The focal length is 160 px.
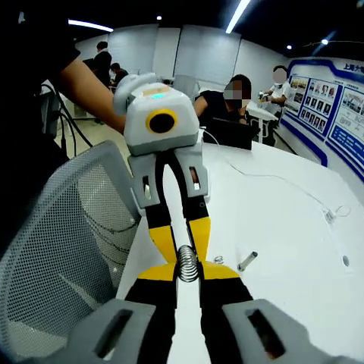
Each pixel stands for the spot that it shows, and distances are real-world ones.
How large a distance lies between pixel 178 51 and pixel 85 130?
10.500 feet

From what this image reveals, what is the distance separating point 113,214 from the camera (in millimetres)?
296

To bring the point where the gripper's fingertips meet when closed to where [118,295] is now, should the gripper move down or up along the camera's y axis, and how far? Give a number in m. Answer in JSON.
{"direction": "down", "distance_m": 0.112}

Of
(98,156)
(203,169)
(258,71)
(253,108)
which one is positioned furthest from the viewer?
(258,71)

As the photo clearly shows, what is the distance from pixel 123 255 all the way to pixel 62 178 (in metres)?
0.201

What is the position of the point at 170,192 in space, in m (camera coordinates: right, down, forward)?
(-0.030, 0.026, 0.398)

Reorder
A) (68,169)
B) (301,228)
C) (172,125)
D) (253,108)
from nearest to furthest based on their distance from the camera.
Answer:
(172,125) → (68,169) → (301,228) → (253,108)

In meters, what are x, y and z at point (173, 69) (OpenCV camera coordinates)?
(-0.280, -3.135, 3.627)

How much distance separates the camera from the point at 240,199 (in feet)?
1.339

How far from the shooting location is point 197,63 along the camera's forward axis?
11.422 ft

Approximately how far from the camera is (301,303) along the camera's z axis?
0.177 metres

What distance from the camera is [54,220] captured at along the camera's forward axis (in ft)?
0.580

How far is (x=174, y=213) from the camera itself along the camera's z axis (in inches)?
13.61

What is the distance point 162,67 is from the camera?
361.0cm

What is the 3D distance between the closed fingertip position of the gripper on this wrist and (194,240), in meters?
0.025

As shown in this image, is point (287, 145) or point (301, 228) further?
point (287, 145)

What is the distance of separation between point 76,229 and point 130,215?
5.40 inches

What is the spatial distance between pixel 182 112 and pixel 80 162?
0.192 metres

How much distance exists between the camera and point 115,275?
0.875 ft

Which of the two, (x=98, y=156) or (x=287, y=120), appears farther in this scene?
(x=287, y=120)

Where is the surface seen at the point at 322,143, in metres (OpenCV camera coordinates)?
(2.493, -0.725, 1.975)

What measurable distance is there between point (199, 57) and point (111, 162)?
15.140 feet

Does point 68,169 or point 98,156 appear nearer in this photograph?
point 68,169

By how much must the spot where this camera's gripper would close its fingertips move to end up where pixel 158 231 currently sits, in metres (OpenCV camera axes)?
(-0.033, -0.020, 0.023)

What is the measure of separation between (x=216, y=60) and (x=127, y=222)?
4.673m

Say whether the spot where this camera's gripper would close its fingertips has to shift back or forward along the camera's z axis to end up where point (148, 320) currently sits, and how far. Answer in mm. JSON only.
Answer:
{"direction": "back", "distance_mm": 80}

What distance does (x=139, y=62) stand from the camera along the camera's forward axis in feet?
11.293
